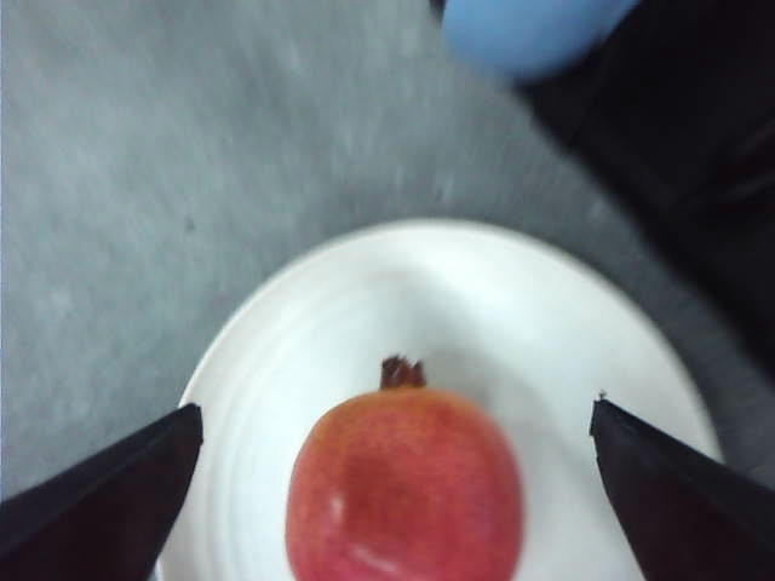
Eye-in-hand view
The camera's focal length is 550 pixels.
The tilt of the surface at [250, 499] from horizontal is 5 degrees.
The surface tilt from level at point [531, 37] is 74 degrees.
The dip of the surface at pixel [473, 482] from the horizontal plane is 44 degrees.
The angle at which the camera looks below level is 73 degrees.
